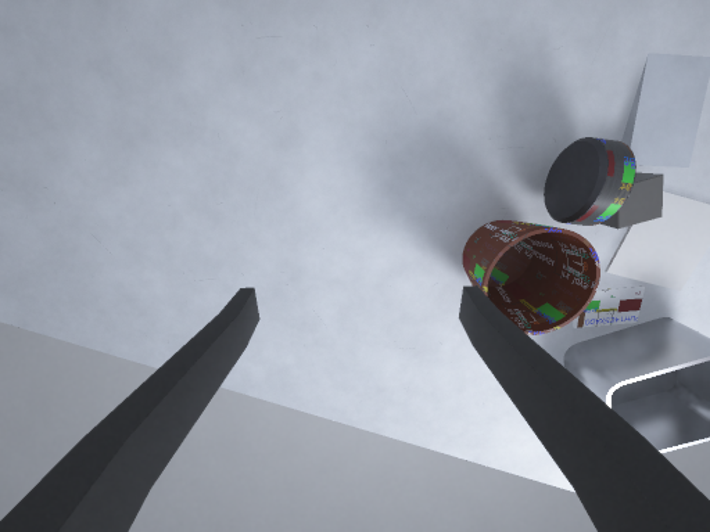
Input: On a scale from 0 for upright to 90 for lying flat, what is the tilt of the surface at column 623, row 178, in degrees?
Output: 79°
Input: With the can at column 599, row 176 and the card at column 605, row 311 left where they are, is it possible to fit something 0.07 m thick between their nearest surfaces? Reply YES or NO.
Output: YES
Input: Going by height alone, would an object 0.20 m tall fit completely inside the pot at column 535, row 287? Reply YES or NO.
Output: NO
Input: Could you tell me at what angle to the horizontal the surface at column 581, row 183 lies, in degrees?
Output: 90°
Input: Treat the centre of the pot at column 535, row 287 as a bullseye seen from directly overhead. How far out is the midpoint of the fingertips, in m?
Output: 0.19 m
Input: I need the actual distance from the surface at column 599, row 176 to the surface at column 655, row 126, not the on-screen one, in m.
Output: 0.13 m
